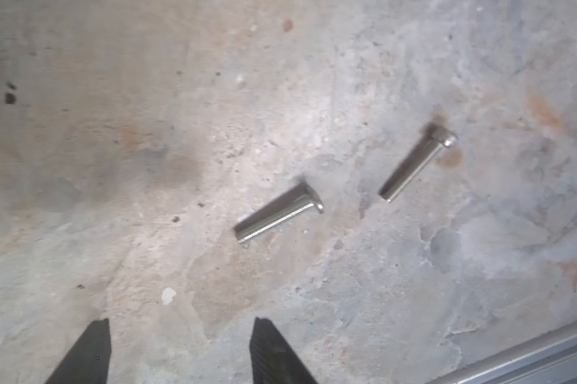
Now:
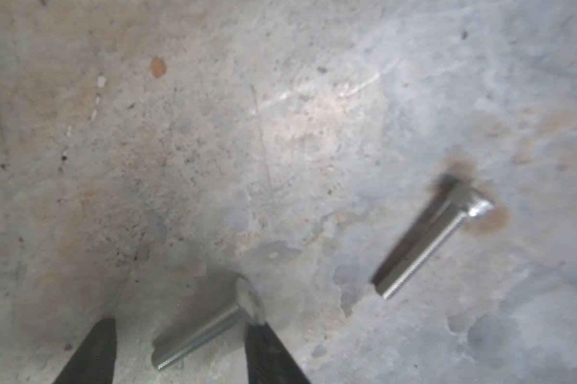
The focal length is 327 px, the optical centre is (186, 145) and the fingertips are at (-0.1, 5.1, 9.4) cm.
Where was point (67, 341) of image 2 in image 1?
[177, 214]
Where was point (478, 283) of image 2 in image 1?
[441, 203]
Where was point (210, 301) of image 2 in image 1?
[279, 193]
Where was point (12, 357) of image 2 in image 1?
[134, 223]
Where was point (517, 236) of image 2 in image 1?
[465, 172]
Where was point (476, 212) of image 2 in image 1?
[448, 143]
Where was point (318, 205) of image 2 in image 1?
[358, 132]
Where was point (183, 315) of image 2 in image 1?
[259, 203]
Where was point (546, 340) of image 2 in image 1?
[475, 254]
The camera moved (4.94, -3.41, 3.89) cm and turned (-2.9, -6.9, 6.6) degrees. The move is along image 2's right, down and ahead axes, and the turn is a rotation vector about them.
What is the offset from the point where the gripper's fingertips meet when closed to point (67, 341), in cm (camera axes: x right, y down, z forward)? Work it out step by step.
In image 1: (177, 214)
Lens distortion: small
With the camera's turn undone = (177, 214) rotated by (2.9, 6.9, -6.6) degrees = (223, 196)
Shift in x = 223 - 67 = 156 px
Pixels from centre = 223 - 186 = 37 px
Depth = (focal length * move right - pixels from centre * move ahead) / shift = (327 * 4.94 - 37 * 3.89) / 156 = (1615.38 - 143.93) / 156 = 1471.45 / 156 = 9.4 cm
Right of the camera ~ -3.4 cm
Down from the camera ~ 5.2 cm
Offset = (right, down, depth) - fingertips = (-3.4, 5.2, 9.4) - (-0.1, 5.1, 9.4) = (-3.3, 0.1, 0.0) cm
Between the fingers? maybe
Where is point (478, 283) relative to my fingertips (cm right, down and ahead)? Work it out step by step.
In image 1: (441, 203)
Lens distortion: small
With the camera's turn undone = (441, 203) rotated by (2.9, 6.9, -6.6) degrees = (514, 156)
Shift in y = 156 - 283 = -127 px
Pixels from centre = 156 - 145 = 11 px
Depth = (focal length * move down - pixels from centre * move ahead) / shift = (327 * (-3.41) - 11 * 3.89) / (-127) = (-1115.07 - 42.79) / (-127) = -1157.86 / (-127) = 9.1 cm
Right of the camera ~ 8.2 cm
Down from the camera ~ 3.6 cm
Offset = (right, down, depth) - fingertips = (8.2, 3.6, 9.1) - (-0.1, 5.1, 9.4) = (8.3, -1.5, -0.3) cm
Between the fingers? no
